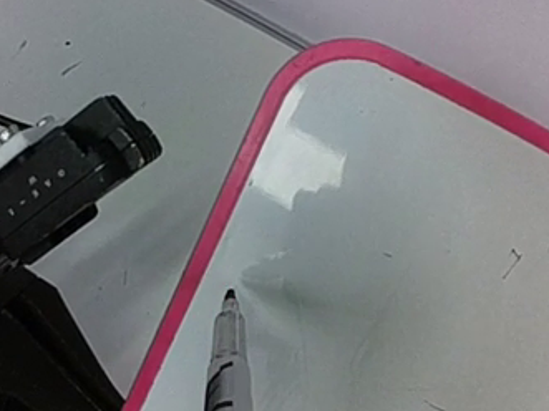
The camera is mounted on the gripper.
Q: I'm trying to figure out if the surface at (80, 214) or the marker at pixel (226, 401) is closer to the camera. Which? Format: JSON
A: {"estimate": "marker at pixel (226, 401)"}
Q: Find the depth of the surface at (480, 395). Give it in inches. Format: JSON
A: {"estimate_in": 6.3}
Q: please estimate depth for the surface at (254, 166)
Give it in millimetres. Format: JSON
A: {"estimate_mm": 159}
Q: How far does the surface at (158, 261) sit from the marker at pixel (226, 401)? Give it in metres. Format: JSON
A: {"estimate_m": 0.291}
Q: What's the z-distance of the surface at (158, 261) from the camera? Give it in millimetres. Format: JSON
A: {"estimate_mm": 388}
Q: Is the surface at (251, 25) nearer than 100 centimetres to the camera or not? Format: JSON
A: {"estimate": true}
